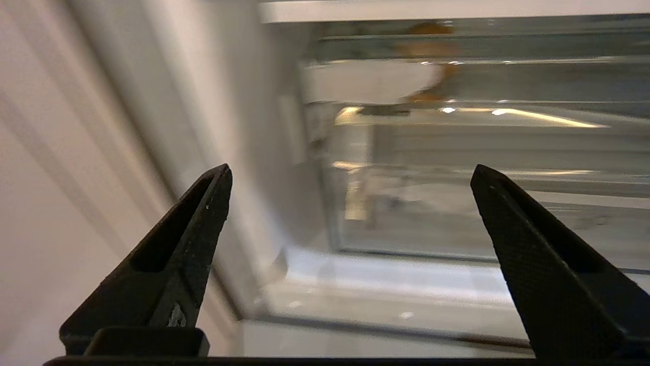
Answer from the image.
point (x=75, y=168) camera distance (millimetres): 208
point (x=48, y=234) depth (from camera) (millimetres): 237
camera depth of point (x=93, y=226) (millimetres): 237
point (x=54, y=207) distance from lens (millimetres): 226
